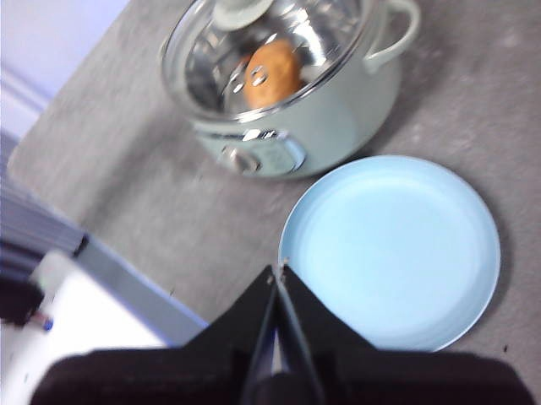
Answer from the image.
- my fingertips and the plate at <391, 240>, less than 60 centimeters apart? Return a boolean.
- true
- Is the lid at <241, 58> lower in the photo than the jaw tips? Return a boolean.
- False.
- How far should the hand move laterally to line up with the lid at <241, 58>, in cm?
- 4.5 centimeters to the left, roughly.
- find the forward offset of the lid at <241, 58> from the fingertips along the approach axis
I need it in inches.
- 16.3 inches in the pointing direction.
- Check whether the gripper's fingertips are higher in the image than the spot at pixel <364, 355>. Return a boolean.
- True.
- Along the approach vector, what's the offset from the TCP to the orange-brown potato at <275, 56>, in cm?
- The orange-brown potato at <275, 56>: 32.4 centimeters.
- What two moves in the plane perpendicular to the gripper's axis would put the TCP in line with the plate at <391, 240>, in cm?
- Move 11.4 centimeters to the right and 10.1 centimeters down.
